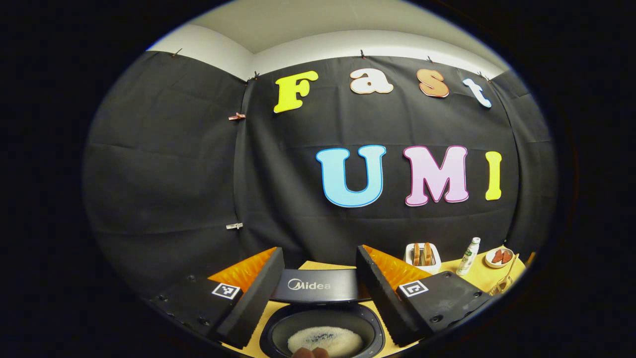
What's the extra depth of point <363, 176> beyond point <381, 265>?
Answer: 60.1 centimetres.
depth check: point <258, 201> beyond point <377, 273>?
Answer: Yes.
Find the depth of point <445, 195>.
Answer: 56.0 centimetres.
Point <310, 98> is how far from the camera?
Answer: 78.7 centimetres.
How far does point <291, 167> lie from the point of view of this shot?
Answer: 80.4 centimetres.
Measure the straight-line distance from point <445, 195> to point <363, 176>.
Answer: 42.1 centimetres.
